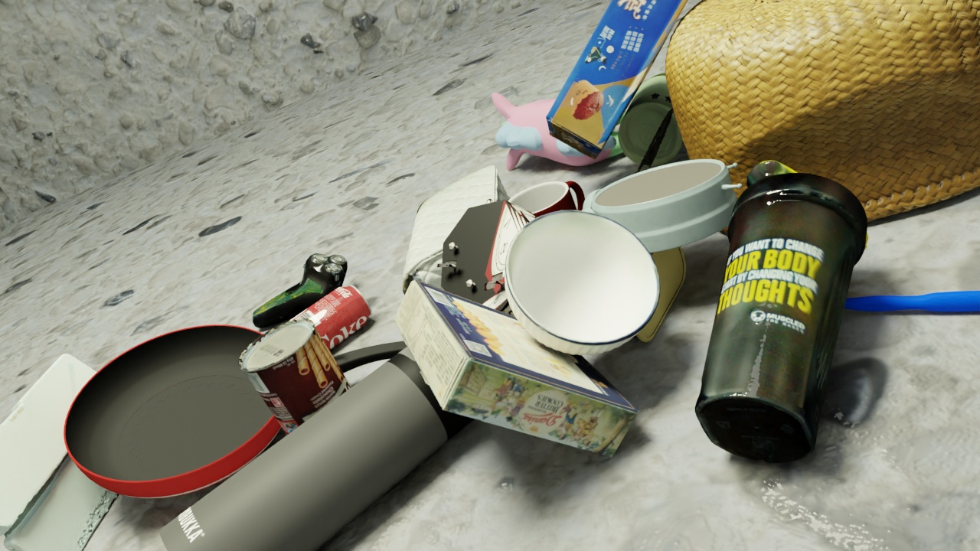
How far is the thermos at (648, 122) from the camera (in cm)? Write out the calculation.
Edges: (656, 74), (656, 166)
Actual size across the view ~ 11.8 cm
Size in pixels = 166 - 74 = 92 px
Focal length ~ 700 px
Distance = focal length * actual size / size in pixels = 700 * 11.8 / 92 = 89.8 cm
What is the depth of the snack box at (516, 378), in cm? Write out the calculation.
Edges: (396, 321), (635, 417)
Actual size across the view ~ 19.2 cm
Size in pixels = sqrt((635 - 396)**2 + (417 - 321)**2) = 258 px
Distance = focal length * actual size / size in pixels = 700 * 19.2 / 258 = 52.1 cm
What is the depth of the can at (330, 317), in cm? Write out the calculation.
Edges: (291, 319), (370, 311)
Actual size across the view ~ 9.0 cm
Size in pixels = sqrt((370 - 291)**2 + (319 - 311)**2) = 79 px
Distance = focal length * actual size / size in pixels = 700 * 9.0 / 79 = 79.7 cm
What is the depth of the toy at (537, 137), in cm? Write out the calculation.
Edges: (494, 139), (615, 134)
Actual size across the view ~ 17.1 cm
Size in pixels = sqrt((615 - 494)**2 + (139 - 134)**2) = 121 px
Distance = focal length * actual size / size in pixels = 700 * 17.1 / 121 = 98.9 cm
